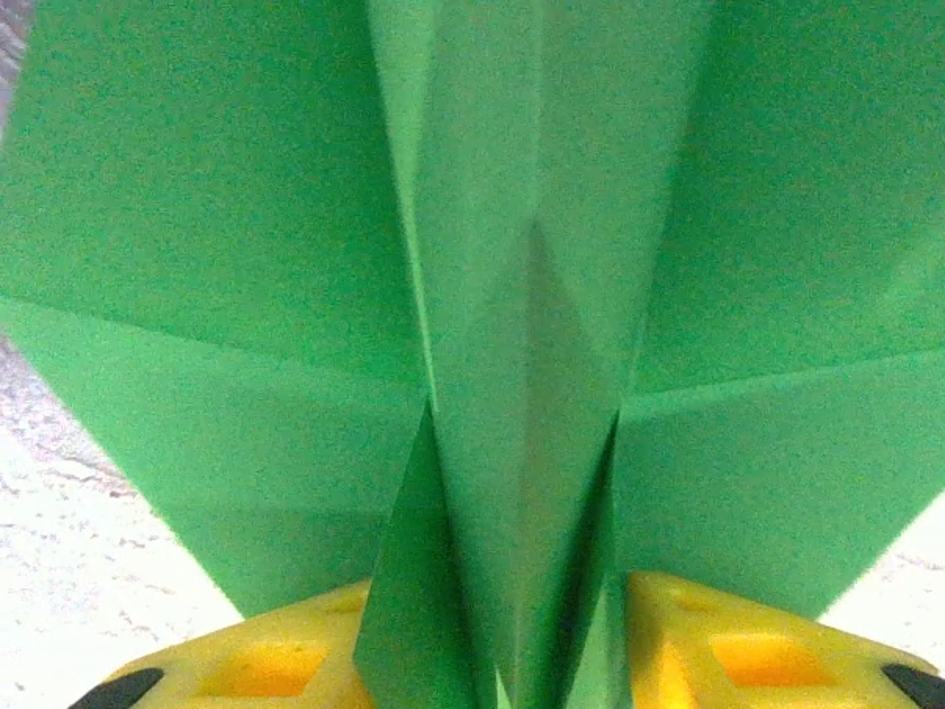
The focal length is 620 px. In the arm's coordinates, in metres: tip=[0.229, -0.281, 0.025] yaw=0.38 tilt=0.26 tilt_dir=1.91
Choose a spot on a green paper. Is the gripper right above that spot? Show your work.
Green paper: pixel (412, 650)
Where the gripper would land: (517, 607)
Offset right in the image ~ -0.015 m
Offset up in the image ~ -0.002 m
Image right, in the arm's axes = (cos(yaw), sin(yaw)) = (cos(0.38), sin(0.38)) = (0.929, 0.371)
Image up, in the arm's axes = (-sin(yaw), cos(yaw)) = (-0.371, 0.929)
Move = offset right * image right + offset up * image up = -0.015 * (0.929, 0.371) + (-0.002) * (-0.371, 0.929) = (-0.013, -0.007) m
New position = tip + move = (0.229, -0.281) + (-0.013, -0.007) = (0.216, -0.288) m
Length of the move = sqrt((-0.013)**2 + (-0.007)**2) = 0.015 m
Lined up (within 0.02 m)? 0.015 < 0.02, so yes
